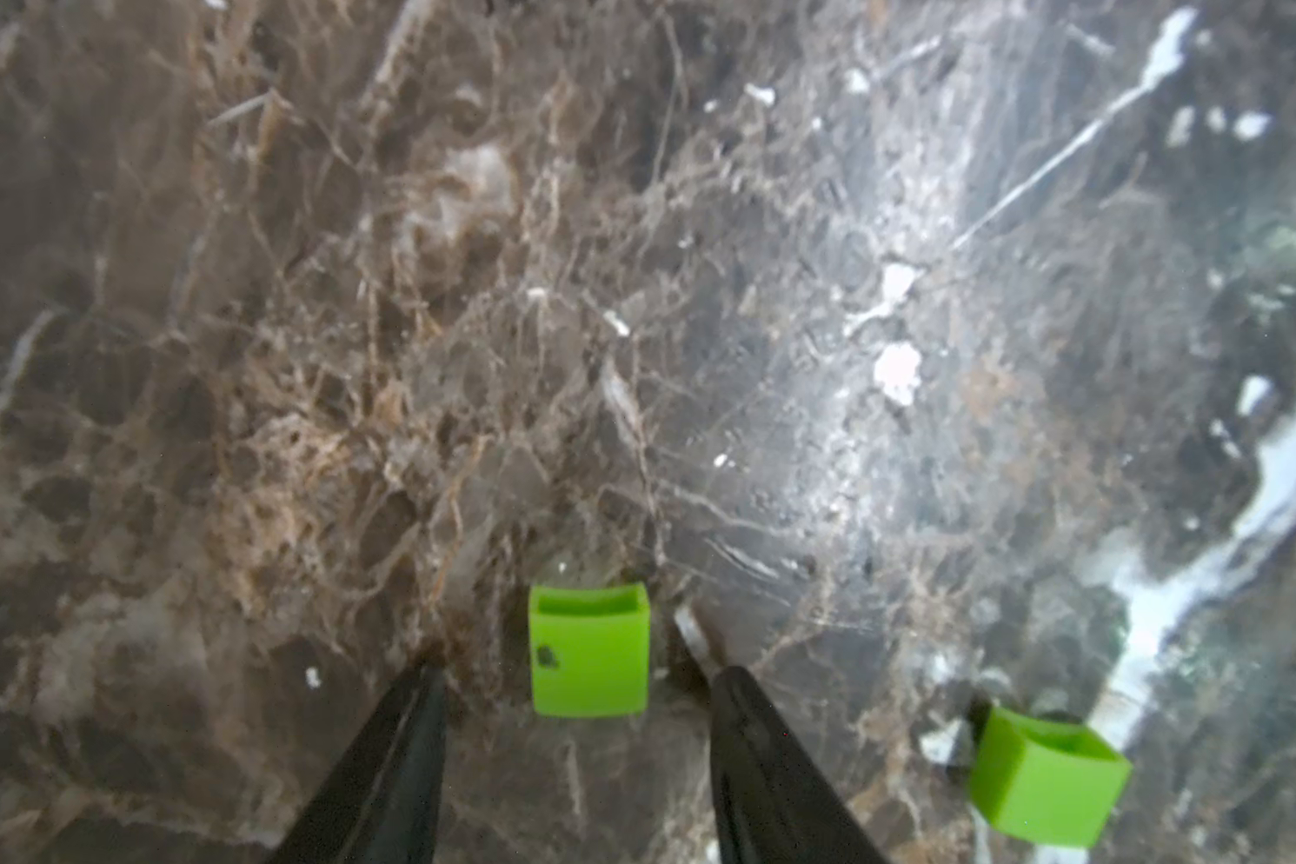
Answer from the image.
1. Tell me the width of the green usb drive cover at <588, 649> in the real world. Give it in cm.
1.8 centimetres
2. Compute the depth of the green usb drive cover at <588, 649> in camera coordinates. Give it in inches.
3.5 inches
